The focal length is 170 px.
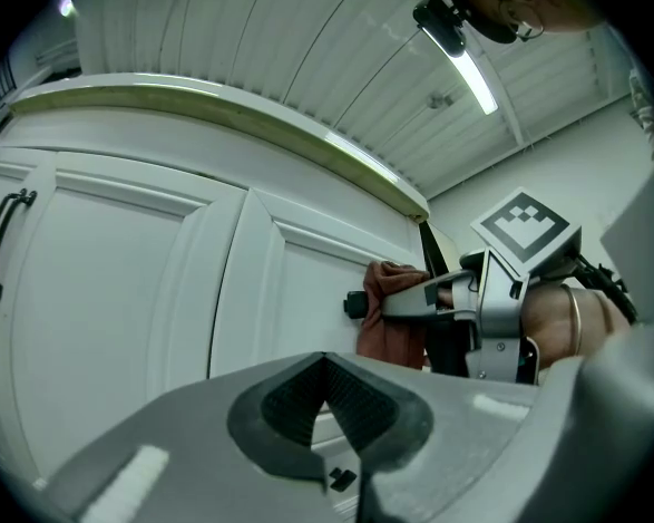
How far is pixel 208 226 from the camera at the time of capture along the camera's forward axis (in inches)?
5.36

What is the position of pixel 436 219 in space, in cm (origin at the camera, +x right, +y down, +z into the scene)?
(182.1, -71.7, 250.9)

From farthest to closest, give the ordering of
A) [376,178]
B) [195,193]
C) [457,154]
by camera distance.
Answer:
[457,154] → [376,178] → [195,193]

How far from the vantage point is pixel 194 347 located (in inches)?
4.07

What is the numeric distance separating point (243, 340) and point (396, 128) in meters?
2.638

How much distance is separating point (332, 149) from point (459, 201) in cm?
300.4

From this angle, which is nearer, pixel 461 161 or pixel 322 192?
pixel 322 192

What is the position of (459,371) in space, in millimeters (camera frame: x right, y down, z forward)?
(138, 112, 128)

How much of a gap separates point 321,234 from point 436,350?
0.183 metres

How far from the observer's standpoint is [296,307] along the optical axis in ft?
0.540

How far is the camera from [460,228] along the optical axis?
84.95 inches

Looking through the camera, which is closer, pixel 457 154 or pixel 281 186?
pixel 281 186

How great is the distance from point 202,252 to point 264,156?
14.9 centimetres

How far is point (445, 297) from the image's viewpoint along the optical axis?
12.8cm

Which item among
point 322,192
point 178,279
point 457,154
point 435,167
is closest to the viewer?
point 178,279

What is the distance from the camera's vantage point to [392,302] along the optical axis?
0.555ft

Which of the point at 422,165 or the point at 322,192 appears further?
the point at 422,165

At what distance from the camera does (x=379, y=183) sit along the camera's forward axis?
0.902ft

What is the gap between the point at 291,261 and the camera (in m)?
0.174

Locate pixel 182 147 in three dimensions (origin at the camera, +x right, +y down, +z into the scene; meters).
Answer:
(-0.167, -0.135, 0.136)

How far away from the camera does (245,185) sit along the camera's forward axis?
169 mm

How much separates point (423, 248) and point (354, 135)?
5.673ft

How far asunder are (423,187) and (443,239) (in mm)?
1261
